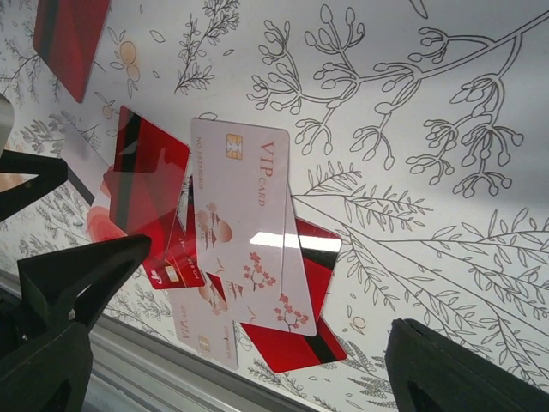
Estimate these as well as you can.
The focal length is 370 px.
A crop window is centered on the red card at pixel [70, 19]. To re-center it on the white VIP card at pixel [239, 150], which way should it slide, left or right?
a: left b: right
Answer: b: right
To move the red card at pixel [70, 19] farther from the frame's centre, would a right or left pan of the camera help?
a: right b: left
Answer: a: right
With y growing downward, would a filter keeping objects whose y is smaller than the y of the white VIP card at pixel [239, 150] keep the red card at pixel [70, 19]?
a: yes b: no
Answer: a: yes
